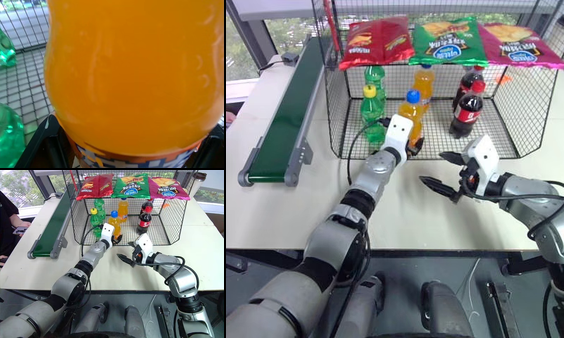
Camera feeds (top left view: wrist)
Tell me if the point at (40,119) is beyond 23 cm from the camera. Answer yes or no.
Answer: no
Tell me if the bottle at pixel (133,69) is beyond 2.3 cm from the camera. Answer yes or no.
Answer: yes
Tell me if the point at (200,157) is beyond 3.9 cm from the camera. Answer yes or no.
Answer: yes
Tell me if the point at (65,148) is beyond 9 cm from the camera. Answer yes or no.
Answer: no
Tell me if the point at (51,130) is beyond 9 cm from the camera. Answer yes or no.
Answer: no
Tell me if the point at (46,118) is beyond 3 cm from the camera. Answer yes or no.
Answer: yes
